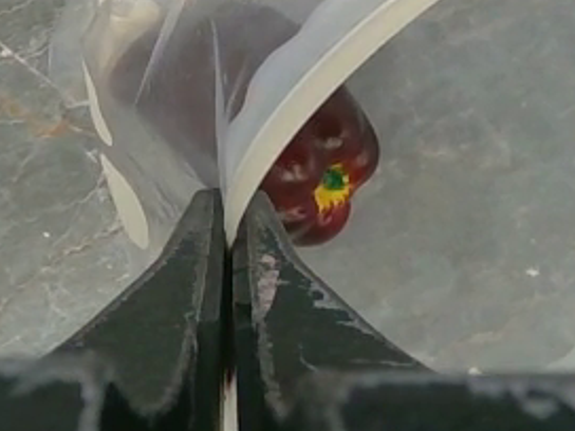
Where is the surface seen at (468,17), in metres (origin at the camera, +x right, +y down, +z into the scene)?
(0.087, -0.095, 0.392)

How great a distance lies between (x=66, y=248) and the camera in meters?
0.345

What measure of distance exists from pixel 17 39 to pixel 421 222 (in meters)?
0.197

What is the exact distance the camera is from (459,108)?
390 millimetres

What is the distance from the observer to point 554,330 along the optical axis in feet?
1.304

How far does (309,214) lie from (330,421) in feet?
0.692

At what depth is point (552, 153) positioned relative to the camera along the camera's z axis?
0.401m

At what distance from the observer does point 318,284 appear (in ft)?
0.337

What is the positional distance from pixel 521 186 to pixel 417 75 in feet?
0.236

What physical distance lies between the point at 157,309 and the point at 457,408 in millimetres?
63

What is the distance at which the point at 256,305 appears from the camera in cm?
9.6

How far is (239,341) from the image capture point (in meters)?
0.086

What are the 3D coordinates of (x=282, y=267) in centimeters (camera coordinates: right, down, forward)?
(-0.1, 0.6, 10.8)

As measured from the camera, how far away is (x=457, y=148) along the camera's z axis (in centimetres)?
38.9

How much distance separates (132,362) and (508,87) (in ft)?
1.137

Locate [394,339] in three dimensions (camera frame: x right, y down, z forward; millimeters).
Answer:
(47, 53, 379)

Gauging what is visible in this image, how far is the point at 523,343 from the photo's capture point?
393mm

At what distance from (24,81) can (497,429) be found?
13.25 inches
